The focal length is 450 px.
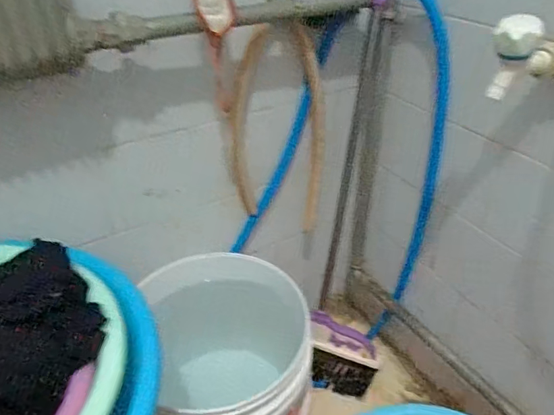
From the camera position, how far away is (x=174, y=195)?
726mm

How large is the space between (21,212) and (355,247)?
645 mm

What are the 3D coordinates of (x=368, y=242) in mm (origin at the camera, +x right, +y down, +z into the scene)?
(195, 75, 965)

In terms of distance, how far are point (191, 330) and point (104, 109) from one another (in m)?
0.44

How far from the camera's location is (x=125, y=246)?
71.6 centimetres

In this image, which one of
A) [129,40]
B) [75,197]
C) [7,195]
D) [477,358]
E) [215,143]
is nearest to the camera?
[129,40]

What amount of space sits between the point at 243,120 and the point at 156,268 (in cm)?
28.3

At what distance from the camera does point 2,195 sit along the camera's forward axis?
590 mm

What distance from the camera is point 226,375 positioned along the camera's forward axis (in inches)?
35.48

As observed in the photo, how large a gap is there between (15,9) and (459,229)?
69.2 cm

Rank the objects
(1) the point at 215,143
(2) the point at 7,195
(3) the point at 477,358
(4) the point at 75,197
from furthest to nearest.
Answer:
(3) the point at 477,358 > (1) the point at 215,143 > (4) the point at 75,197 > (2) the point at 7,195

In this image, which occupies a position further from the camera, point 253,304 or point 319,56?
point 253,304

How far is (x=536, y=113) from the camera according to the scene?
1.915 ft

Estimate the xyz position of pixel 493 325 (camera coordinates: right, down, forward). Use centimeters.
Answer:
(36.7, 20.1, 76.1)

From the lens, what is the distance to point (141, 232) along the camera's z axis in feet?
2.37

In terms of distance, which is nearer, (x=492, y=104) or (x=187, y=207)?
(x=492, y=104)

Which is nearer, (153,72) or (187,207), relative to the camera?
(153,72)

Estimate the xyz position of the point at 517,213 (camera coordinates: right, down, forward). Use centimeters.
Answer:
(34.9, 0.9, 65.1)

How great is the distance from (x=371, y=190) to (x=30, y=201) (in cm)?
61.7

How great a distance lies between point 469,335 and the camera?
804 mm

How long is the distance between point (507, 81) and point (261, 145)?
415 millimetres

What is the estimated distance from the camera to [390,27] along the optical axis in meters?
0.72

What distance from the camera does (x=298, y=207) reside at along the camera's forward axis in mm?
930
